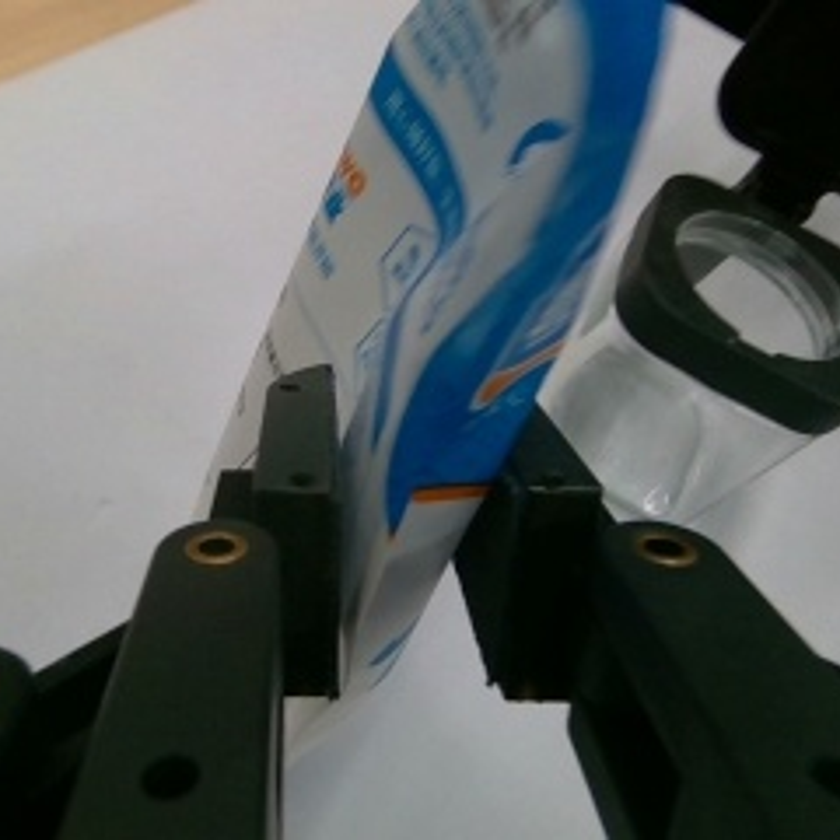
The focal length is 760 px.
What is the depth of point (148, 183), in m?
0.296
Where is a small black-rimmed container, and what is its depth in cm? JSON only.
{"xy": [719, 369], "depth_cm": 20.1}
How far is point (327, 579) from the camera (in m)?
0.081
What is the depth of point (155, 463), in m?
0.230
